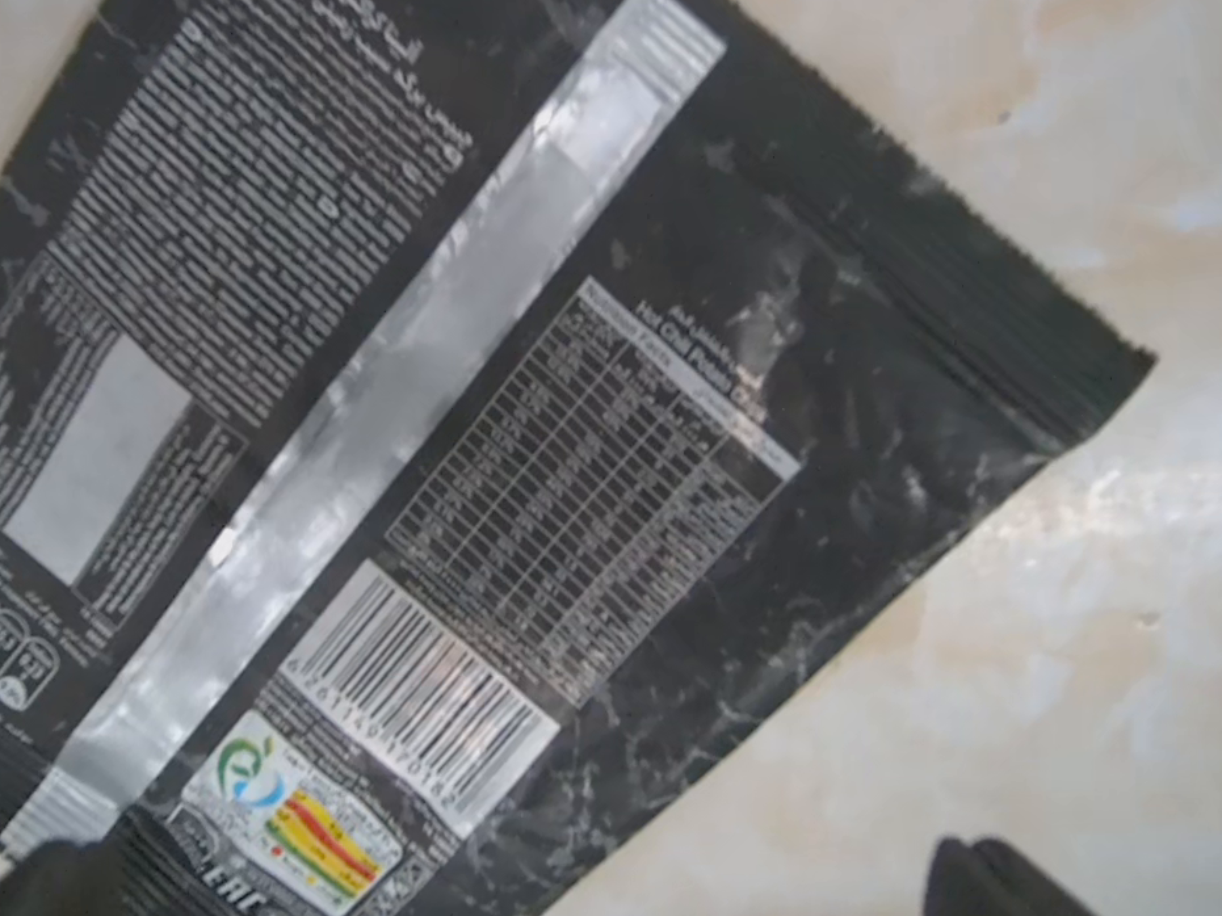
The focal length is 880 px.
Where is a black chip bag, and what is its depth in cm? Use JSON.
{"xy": [432, 349], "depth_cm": 14.6}
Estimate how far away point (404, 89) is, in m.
0.137
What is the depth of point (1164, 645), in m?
0.139
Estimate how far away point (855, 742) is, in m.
0.150
